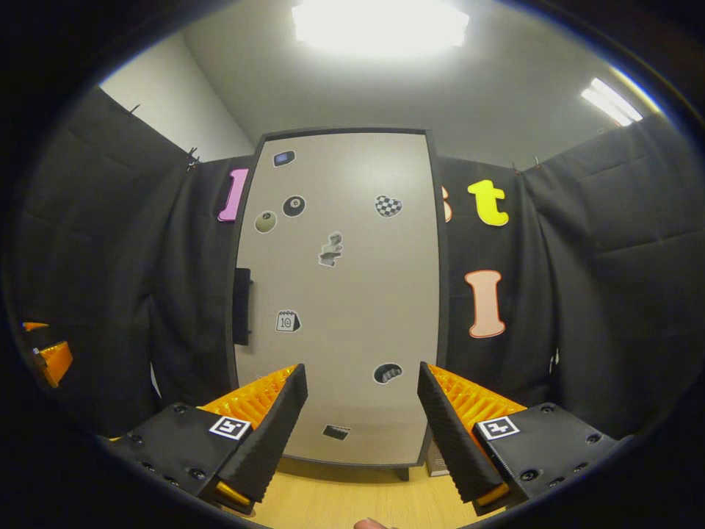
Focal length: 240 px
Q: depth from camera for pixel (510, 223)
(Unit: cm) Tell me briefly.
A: In camera coordinates, pixel (510, 223) has a depth of 99.5 cm.
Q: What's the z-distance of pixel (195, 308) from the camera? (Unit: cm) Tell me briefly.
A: The z-distance from the camera to pixel (195, 308) is 81.4 cm.
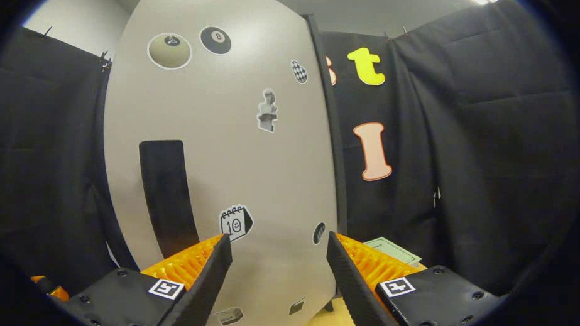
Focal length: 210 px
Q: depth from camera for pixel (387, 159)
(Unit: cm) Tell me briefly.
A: In camera coordinates, pixel (387, 159) has a depth of 91.1 cm.
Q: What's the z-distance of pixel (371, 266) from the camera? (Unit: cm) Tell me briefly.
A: The z-distance from the camera to pixel (371, 266) is 9.7 cm.
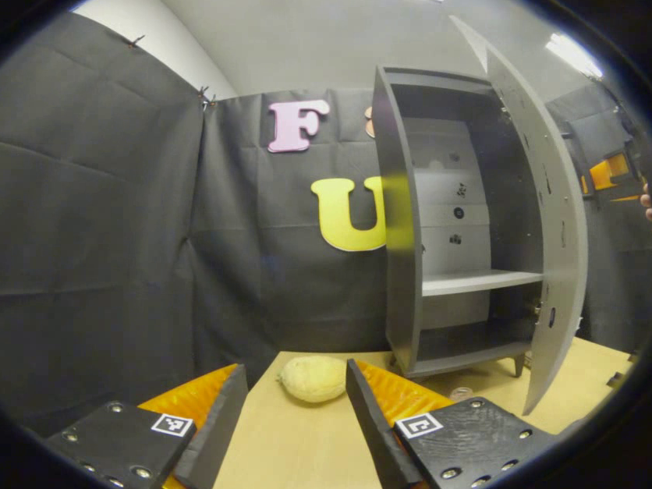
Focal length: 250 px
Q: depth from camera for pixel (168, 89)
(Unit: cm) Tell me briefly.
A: In camera coordinates, pixel (168, 89) has a depth of 77.3 cm.
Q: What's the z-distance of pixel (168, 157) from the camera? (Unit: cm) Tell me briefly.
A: The z-distance from the camera to pixel (168, 157) is 83.3 cm.
